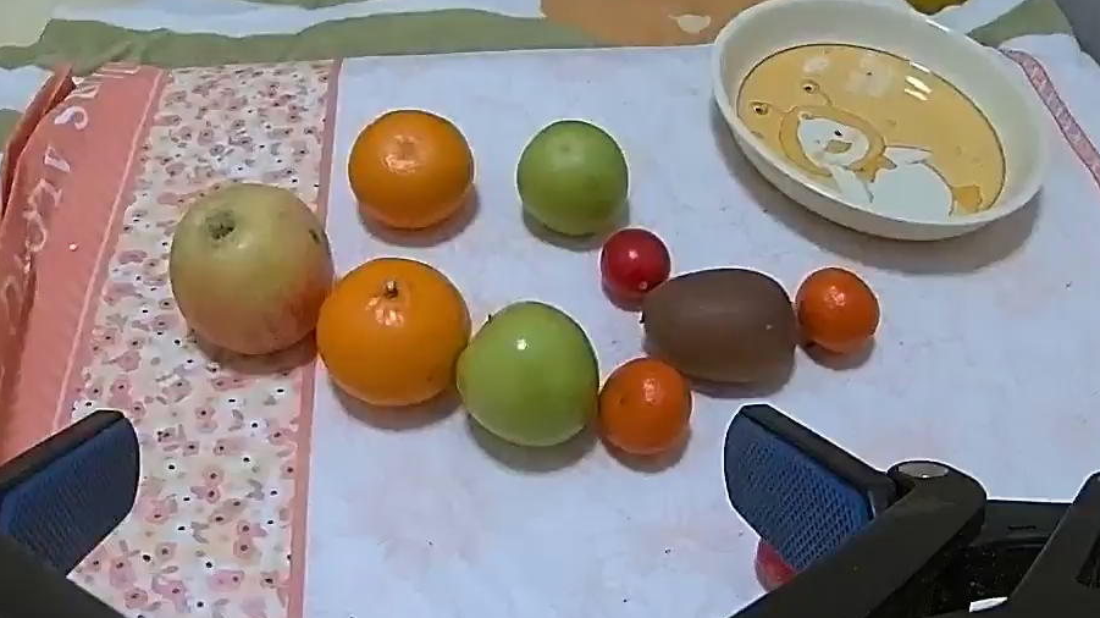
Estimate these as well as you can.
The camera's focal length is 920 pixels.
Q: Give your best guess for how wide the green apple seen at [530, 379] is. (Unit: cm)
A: 5.4
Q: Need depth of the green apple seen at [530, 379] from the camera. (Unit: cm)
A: 33.1
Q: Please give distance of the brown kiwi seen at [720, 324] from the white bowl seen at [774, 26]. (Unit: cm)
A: 24.3
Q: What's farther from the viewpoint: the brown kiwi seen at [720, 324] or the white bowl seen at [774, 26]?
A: white bowl
